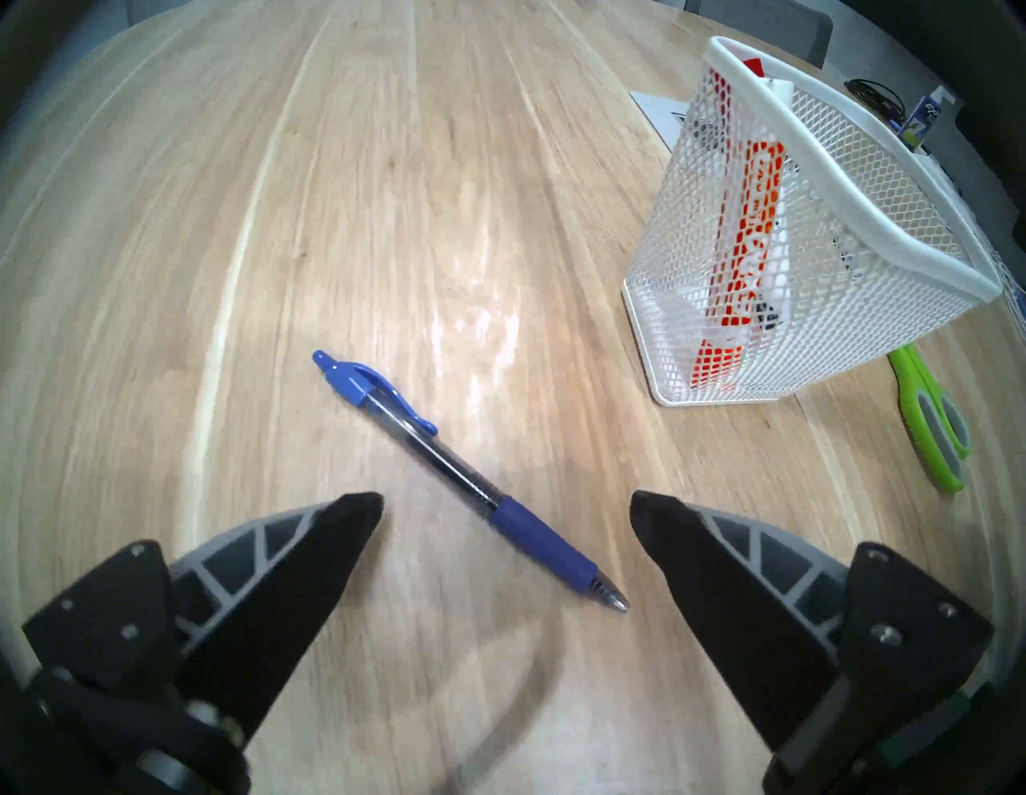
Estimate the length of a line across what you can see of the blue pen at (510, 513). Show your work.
Real size ≈ 14.2 cm
Edge pixels: (320, 350), (624, 612)
Size in pixels = √((624 - 320)² + (612 - 350)²) = 401 px
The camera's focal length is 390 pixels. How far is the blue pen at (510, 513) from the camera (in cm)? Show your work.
Depth = focal length × real size / size in pixels = 390 × 14.2 / 401 = 13.8 cm
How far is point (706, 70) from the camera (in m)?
0.100
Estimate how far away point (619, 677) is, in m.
0.117
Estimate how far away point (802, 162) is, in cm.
7.3
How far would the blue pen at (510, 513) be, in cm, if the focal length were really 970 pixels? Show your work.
Depth = focal length × real size / size in pixels = 970 × 14.2 / 401 = 34.3 cm
